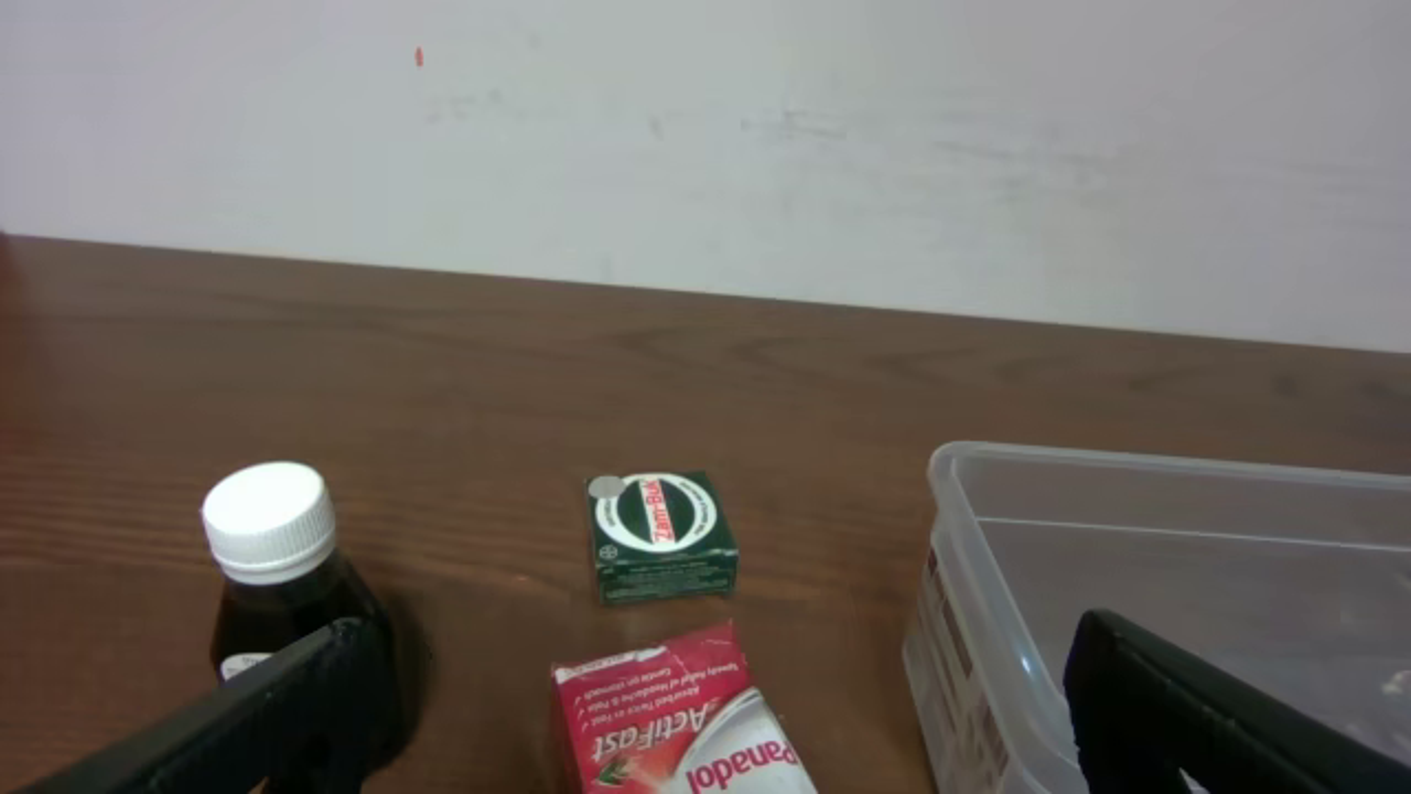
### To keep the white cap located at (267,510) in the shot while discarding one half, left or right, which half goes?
right

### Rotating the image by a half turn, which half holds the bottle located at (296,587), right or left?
right

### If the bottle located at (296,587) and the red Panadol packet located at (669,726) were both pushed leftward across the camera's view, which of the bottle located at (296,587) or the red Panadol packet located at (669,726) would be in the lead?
the bottle

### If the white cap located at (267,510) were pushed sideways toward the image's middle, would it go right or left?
right

